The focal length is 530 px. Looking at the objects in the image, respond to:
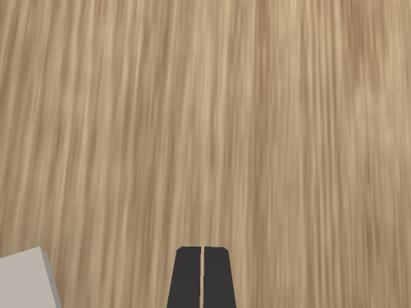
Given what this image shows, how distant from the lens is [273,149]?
0.37 m

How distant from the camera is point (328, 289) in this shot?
0.35 meters

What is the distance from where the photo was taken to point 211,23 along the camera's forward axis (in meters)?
0.39

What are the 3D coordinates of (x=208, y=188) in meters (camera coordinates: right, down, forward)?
(0.002, 0.023, 0.358)

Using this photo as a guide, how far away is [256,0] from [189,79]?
3.38 inches

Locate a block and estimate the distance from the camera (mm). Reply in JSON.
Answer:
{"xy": [11, 296], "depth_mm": 279}

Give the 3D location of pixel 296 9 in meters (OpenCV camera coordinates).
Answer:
(0.070, -0.111, 0.410)

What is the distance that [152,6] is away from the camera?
15.27 inches

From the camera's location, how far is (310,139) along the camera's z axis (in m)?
0.38

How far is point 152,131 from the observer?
362 millimetres

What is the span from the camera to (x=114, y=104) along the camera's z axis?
36.2 cm

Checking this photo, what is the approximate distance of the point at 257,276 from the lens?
13.67 inches
